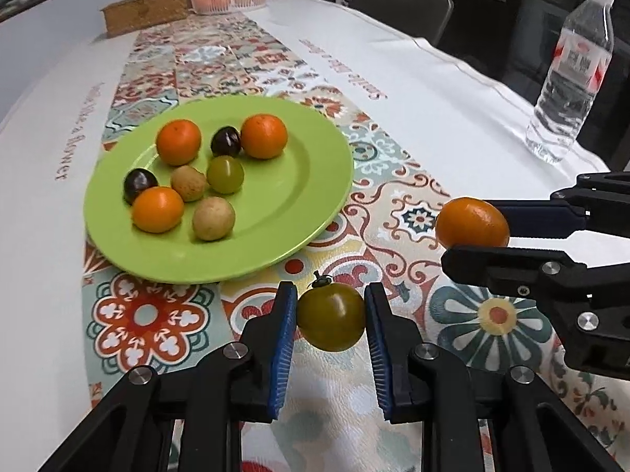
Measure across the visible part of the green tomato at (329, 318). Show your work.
Actual size ~ 2.7 cm
Edge pixels: (315, 347), (347, 284)
Size in pixels = sqrt((347 - 315)**2 + (347 - 284)**2) = 71 px
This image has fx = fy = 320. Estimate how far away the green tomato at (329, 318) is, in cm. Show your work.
Depth = focal length * actual size / size in pixels = 320 * 2.7 / 71 = 12.2 cm
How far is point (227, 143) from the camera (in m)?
0.25
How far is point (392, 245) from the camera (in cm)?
21.5
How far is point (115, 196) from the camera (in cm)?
20.9
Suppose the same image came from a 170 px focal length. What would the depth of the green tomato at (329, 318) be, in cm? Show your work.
Depth = focal length * actual size / size in pixels = 170 * 2.7 / 71 = 6.5 cm
